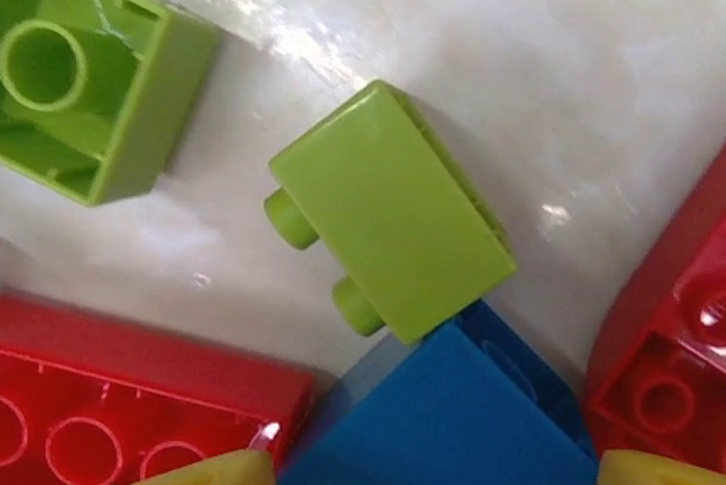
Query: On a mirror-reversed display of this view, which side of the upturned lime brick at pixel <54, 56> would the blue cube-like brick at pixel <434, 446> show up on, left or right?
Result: left
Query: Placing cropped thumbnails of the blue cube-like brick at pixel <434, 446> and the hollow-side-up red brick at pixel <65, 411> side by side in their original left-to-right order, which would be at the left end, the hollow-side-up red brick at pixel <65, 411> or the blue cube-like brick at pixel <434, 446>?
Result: the hollow-side-up red brick
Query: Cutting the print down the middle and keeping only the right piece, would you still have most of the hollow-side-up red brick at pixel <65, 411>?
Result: no
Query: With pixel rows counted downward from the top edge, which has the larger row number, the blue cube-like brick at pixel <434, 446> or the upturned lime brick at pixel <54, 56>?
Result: the blue cube-like brick
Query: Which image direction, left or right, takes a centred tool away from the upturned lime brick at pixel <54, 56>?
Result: right
